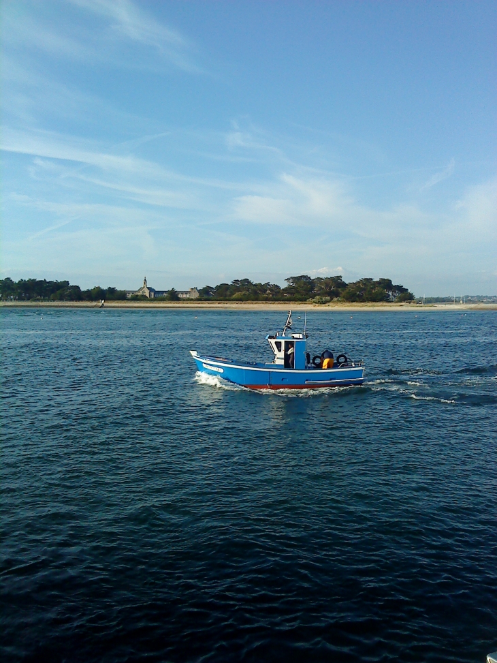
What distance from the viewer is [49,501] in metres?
20.1

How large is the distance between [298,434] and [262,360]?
28114 mm

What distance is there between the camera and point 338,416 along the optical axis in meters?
34.6

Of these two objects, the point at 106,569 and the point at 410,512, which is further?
the point at 410,512

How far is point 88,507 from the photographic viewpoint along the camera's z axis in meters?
19.5

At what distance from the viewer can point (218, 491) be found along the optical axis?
20984 millimetres

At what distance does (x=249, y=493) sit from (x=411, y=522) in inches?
272

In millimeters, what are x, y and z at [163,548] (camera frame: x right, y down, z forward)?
(-3004, 7697, 16422)

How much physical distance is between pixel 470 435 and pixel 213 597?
22.3 metres

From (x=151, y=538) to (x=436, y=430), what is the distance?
21163 millimetres

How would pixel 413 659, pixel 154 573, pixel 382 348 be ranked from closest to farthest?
1. pixel 413 659
2. pixel 154 573
3. pixel 382 348

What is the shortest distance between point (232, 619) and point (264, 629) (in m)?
0.95

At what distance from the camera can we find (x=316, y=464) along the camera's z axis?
81.4 feet

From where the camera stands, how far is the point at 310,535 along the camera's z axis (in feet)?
57.1

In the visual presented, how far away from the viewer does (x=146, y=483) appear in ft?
71.1

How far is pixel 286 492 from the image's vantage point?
21.2 metres

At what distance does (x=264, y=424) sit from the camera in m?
32.6

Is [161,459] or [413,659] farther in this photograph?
[161,459]

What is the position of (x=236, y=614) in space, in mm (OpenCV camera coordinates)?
(-343, 8137, 13344)

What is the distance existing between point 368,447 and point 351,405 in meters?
10.7

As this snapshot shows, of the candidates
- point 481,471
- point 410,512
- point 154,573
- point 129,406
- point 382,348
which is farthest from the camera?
point 382,348

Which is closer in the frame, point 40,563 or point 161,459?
point 40,563

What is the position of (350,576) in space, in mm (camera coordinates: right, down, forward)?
(3309, 7968, 15062)
